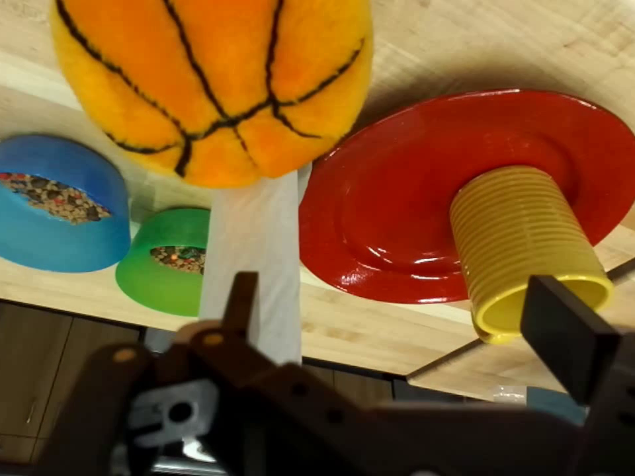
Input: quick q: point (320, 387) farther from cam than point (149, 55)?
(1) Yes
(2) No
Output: 2
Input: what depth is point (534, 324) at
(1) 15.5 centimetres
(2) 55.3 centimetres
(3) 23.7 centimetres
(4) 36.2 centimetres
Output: 1
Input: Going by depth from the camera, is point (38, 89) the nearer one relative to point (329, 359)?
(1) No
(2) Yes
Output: 2
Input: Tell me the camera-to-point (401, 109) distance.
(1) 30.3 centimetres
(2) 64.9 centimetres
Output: 1
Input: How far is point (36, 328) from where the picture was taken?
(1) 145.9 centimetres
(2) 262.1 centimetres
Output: 2
